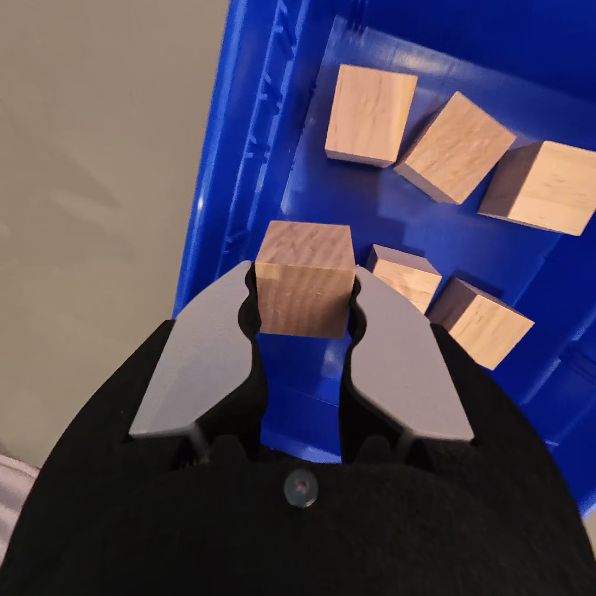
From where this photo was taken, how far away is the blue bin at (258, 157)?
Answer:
13.8 cm.
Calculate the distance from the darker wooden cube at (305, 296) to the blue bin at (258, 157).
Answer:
7.6 cm.
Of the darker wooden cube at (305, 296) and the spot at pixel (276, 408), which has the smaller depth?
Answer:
The darker wooden cube at (305, 296).
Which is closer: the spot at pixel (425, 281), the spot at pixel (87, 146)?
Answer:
The spot at pixel (425, 281).
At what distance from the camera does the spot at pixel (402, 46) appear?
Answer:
15.8 cm.
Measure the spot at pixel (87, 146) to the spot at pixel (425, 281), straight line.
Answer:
25.6 cm.
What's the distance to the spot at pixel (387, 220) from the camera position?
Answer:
19.4 cm.
